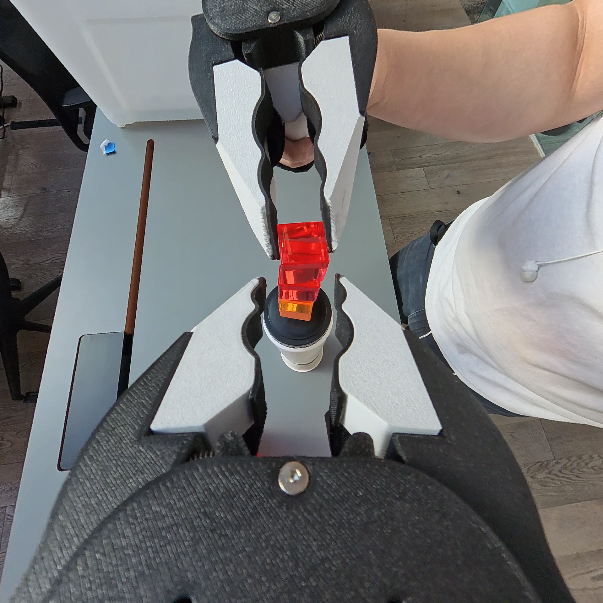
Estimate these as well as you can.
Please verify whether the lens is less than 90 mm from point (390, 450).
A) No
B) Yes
B
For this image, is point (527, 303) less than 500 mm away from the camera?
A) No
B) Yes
B
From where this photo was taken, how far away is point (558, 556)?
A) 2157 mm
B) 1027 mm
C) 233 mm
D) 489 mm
B
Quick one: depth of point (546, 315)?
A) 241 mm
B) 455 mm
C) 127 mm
A
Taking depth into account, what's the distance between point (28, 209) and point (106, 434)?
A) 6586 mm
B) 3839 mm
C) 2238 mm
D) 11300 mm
C
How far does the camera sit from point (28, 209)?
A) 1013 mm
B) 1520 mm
B
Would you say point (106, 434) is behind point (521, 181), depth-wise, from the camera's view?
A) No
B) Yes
A
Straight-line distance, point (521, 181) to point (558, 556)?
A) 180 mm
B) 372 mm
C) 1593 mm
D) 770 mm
C
